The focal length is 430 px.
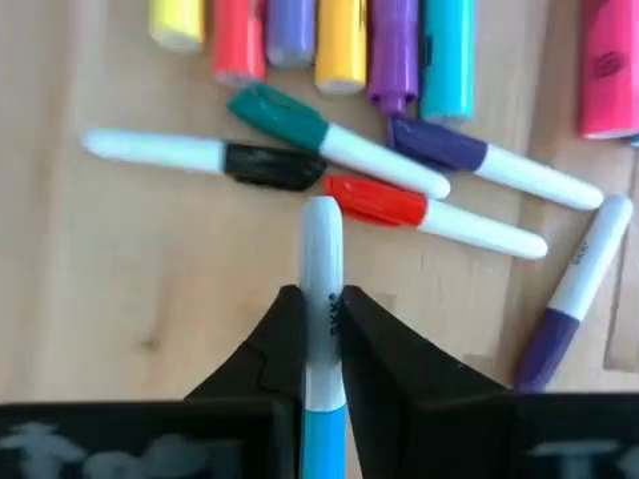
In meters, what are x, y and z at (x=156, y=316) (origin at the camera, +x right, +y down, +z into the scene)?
(-0.062, 0.029, 0.161)

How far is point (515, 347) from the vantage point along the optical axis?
0.580ft

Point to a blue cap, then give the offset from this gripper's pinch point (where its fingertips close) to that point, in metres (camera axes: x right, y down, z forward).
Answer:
[324,442], offset (-0.002, 0.030, -0.006)

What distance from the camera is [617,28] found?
0.531ft

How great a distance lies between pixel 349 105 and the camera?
0.544 ft

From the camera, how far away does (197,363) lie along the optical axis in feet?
0.536

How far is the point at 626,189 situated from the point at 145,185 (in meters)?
0.188

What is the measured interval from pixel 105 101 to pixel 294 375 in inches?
5.49

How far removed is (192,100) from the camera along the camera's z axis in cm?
16.0

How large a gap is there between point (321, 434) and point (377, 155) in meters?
0.098

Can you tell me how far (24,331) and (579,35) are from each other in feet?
0.798

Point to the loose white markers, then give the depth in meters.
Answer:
[398, 168], 0.162 meters

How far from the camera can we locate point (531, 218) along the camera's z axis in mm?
176

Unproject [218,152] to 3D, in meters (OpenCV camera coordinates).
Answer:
(-0.036, -0.031, 0.153)

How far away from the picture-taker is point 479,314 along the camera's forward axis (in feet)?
0.573

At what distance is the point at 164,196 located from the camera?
0.160m
